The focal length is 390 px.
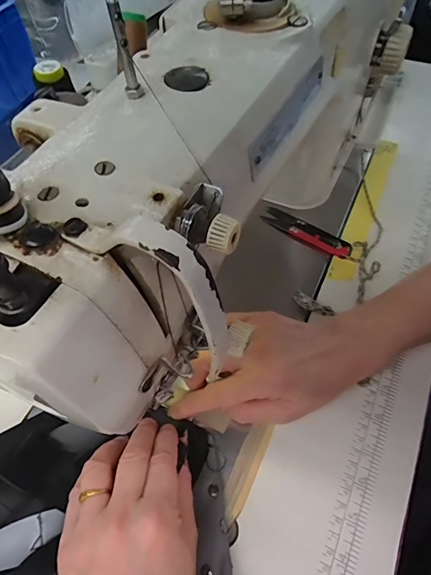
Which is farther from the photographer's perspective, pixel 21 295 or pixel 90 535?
pixel 90 535

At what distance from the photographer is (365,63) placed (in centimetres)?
39.5

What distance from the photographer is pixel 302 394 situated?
0.277 metres

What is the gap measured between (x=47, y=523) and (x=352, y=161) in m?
0.471

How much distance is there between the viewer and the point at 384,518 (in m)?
0.272

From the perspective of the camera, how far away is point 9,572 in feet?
0.758

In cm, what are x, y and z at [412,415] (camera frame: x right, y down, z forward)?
(16.2, 10.5, 31.4)

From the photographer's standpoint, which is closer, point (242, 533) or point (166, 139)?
point (166, 139)

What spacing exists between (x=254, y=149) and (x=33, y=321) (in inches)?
5.23

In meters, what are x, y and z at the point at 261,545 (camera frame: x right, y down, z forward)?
(0.032, 0.180, 0.269)

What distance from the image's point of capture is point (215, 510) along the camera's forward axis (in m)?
0.273

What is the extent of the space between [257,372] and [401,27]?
340 mm

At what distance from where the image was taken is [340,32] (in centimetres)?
26.1

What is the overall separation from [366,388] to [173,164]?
0.257 meters

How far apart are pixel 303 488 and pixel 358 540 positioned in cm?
4.7

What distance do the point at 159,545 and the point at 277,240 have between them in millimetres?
312

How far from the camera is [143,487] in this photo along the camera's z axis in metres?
0.240

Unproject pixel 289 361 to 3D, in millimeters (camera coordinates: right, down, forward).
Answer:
(54, 54, 282)

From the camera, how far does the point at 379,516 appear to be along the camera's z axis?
273mm

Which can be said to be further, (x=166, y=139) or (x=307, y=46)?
(x=307, y=46)

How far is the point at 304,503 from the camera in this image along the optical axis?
281mm

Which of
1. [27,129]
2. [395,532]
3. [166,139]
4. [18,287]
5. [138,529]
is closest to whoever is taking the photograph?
[18,287]

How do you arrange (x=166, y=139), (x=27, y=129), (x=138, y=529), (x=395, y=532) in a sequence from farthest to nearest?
(x=395, y=532), (x=138, y=529), (x=27, y=129), (x=166, y=139)
